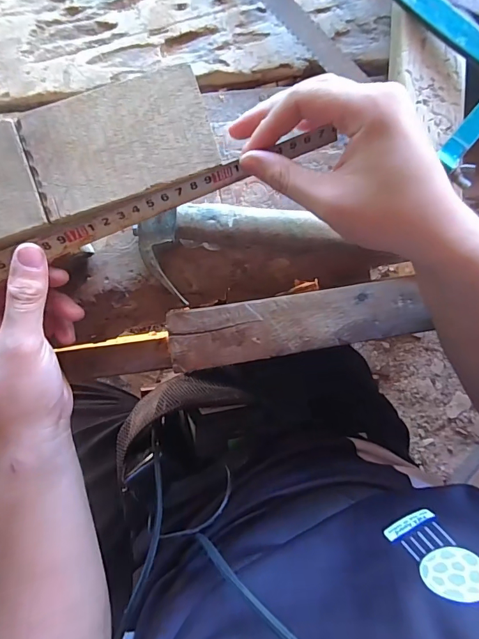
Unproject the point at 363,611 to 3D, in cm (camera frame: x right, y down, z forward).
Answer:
(6.5, 15.0, 22.4)

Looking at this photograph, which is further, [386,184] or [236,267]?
[236,267]

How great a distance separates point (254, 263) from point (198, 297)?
0.057 metres

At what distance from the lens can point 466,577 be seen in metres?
0.215

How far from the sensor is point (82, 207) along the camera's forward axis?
244 mm

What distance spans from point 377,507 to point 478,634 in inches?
4.31

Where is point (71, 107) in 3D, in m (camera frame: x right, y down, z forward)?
(-0.104, -0.133, 0.240)

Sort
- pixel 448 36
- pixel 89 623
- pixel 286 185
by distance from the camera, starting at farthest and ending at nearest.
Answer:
1. pixel 89 623
2. pixel 448 36
3. pixel 286 185

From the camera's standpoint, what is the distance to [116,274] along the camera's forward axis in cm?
33.4

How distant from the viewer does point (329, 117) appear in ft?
0.695

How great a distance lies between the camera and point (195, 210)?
311 millimetres

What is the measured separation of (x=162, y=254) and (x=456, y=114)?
0.852 feet

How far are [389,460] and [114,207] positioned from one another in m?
0.363

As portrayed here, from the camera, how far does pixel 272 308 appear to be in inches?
13.07

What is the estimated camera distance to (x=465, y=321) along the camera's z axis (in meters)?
0.288

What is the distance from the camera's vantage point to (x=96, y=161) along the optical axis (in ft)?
0.797

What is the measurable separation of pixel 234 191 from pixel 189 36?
14.0 centimetres

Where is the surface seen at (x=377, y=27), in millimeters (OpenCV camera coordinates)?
(120, -255, 327)

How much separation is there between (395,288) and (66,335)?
26.0 cm

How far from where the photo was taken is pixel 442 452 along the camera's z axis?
1085 millimetres

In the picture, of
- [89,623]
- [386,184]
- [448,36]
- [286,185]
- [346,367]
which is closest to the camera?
[386,184]

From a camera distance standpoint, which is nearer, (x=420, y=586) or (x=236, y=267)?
(x=420, y=586)

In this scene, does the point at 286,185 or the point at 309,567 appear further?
the point at 309,567
